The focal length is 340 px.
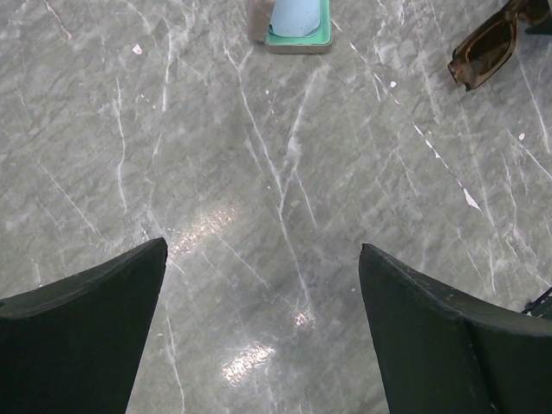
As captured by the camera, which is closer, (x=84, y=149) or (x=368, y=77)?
(x=84, y=149)

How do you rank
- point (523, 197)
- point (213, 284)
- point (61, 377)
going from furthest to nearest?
1. point (523, 197)
2. point (213, 284)
3. point (61, 377)

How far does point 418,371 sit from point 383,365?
0.03 meters

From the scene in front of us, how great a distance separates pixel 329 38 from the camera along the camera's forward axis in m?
0.33

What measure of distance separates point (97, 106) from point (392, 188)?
0.977 feet

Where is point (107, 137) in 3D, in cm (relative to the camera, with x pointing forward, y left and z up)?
(32.5, 16.2, 6.7)

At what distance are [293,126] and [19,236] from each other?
0.912 ft

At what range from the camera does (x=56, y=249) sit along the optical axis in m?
0.31

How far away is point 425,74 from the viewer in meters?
0.35

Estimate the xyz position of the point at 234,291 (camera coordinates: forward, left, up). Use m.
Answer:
(0.316, 0.039, -0.079)

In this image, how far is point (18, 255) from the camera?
1.015 ft

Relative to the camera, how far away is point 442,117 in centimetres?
34.2

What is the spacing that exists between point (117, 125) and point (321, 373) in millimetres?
305

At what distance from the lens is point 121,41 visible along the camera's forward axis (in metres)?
0.34

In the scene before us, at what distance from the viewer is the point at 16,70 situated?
32.7cm

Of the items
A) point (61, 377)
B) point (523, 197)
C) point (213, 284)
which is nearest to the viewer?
point (61, 377)

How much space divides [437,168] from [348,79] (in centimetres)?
12.6

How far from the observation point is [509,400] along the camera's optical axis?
0.06 meters

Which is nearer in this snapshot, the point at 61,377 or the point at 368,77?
the point at 61,377

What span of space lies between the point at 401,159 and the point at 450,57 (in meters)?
0.12

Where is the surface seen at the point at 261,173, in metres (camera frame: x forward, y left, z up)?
(0.328, 0.014, 0.032)

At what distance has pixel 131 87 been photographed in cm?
33.0

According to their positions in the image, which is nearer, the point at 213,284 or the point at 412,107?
the point at 213,284
